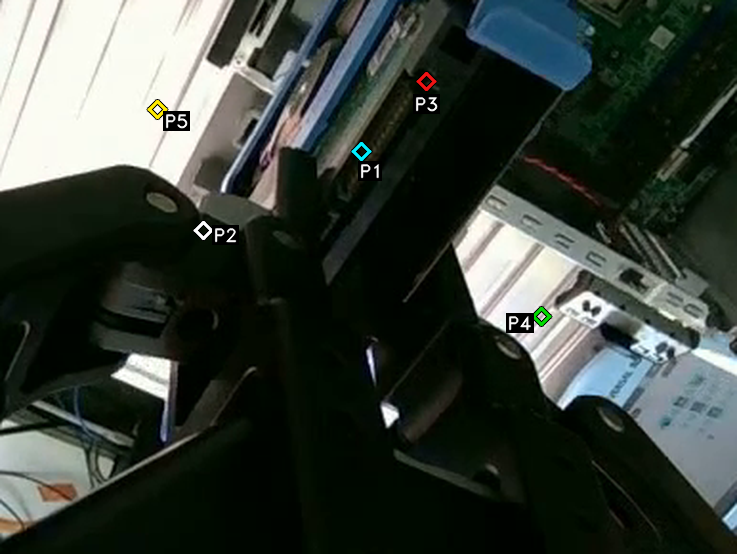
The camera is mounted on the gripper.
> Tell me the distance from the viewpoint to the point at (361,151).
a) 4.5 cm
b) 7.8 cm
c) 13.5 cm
c
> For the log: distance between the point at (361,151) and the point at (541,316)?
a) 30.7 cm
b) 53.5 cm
b
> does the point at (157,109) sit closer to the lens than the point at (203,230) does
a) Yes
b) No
b
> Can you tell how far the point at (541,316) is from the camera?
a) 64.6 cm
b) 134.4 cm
a
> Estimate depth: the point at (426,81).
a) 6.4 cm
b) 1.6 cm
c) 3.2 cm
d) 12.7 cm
d
